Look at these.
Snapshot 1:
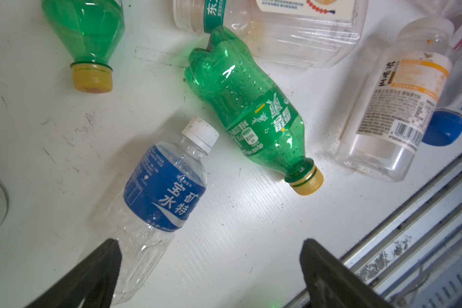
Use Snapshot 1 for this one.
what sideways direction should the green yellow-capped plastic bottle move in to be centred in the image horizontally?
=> Right.
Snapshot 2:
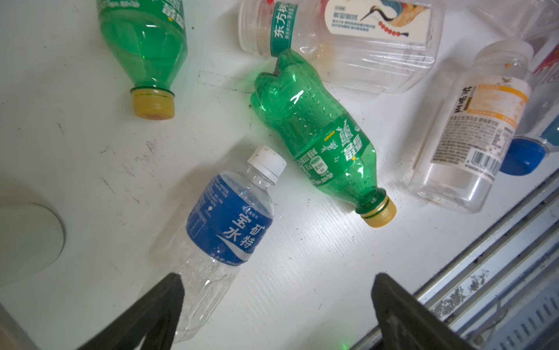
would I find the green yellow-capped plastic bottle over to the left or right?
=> Left.
